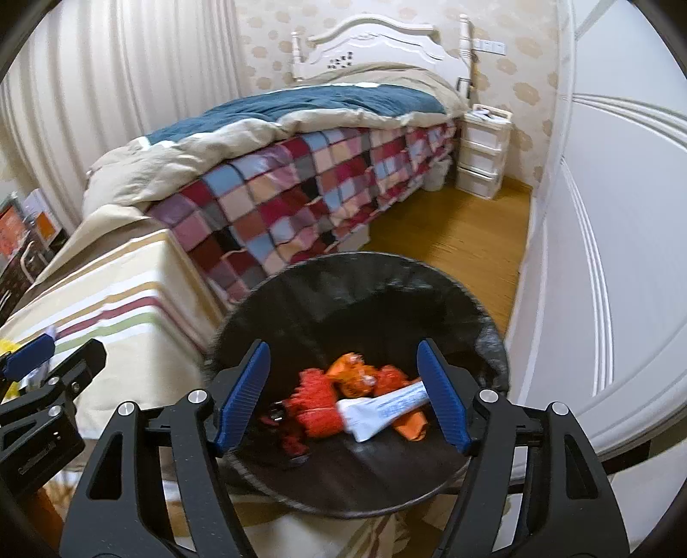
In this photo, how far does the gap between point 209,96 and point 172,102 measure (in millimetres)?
350

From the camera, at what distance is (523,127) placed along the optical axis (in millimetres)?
1282

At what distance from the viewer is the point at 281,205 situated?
575mm

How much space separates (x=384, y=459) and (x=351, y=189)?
716 millimetres

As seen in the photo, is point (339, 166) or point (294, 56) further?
point (294, 56)

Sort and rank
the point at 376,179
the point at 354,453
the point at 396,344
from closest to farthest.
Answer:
the point at 354,453
the point at 396,344
the point at 376,179

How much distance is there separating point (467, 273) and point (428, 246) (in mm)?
234

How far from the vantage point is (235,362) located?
0.807 feet

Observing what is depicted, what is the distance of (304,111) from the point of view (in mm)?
532

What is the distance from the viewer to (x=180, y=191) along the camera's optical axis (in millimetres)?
392

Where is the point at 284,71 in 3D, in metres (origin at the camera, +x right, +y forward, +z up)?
(-0.576, 1.928, 1.977)

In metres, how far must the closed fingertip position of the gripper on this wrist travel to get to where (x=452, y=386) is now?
0.060

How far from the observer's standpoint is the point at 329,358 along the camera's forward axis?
1.035ft

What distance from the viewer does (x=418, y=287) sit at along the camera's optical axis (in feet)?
0.948

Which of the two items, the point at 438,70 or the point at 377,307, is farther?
the point at 438,70

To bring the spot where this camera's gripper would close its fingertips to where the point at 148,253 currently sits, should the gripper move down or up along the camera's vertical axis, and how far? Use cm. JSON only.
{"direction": "up", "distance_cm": 6.2}

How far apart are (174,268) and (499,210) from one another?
166.8 centimetres

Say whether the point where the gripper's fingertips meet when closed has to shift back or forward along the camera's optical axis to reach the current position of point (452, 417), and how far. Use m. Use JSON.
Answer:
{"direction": "back", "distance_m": 0.056}

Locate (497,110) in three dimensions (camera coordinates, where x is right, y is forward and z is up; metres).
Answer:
(0.995, 1.262, 1.083)

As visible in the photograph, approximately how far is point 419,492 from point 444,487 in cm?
1.8

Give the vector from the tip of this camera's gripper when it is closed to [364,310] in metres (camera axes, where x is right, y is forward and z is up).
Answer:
(0.023, 0.181, -0.004)

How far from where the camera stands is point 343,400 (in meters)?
0.283

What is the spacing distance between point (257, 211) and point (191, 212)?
15.1cm

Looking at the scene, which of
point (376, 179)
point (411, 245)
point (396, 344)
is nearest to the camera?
point (396, 344)

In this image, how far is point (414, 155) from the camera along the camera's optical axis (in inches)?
40.56

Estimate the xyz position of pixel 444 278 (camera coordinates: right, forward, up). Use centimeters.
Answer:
(10.7, 27.1, -0.2)

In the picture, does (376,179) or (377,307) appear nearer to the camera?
(377,307)
